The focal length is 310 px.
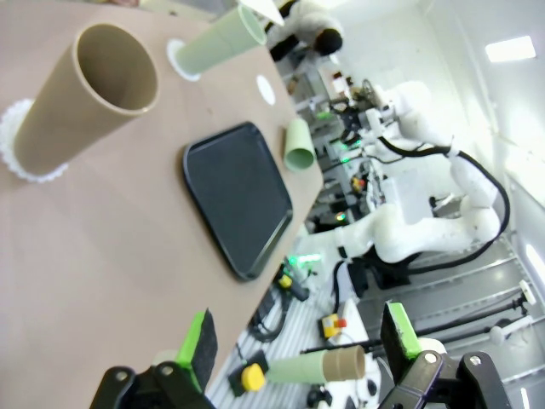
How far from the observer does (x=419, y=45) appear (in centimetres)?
403.3

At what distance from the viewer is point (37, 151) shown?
21.9 cm

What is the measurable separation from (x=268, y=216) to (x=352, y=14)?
190.99 inches

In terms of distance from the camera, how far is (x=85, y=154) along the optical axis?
1.056ft

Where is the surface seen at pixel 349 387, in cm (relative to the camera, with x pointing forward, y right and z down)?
(104.1, 30.0, 68.0)

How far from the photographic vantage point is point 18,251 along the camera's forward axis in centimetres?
22.2

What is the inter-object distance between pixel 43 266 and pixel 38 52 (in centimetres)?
26.0

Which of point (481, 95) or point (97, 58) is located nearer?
point (97, 58)

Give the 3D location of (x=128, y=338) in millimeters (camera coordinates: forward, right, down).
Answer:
(306, -162, 145)

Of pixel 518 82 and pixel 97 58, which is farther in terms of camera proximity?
pixel 518 82

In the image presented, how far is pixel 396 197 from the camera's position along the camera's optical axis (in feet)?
8.54

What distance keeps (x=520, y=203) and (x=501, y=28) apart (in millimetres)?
2155

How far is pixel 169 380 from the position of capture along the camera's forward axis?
0.09 meters

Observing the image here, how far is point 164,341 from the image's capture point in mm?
350

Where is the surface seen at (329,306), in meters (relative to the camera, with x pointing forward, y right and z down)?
(1.277, 0.250, 0.410)

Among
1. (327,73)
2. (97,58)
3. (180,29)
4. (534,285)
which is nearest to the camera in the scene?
(97,58)

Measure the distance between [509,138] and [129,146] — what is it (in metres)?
4.10

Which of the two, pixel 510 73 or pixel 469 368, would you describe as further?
pixel 510 73

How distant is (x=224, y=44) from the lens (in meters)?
0.50

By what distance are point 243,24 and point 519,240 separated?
4.36m

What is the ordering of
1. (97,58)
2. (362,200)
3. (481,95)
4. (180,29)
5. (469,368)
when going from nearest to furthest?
1. (469,368)
2. (97,58)
3. (180,29)
4. (362,200)
5. (481,95)

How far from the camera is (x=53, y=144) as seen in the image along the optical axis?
212 millimetres

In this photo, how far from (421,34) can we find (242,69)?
4626mm
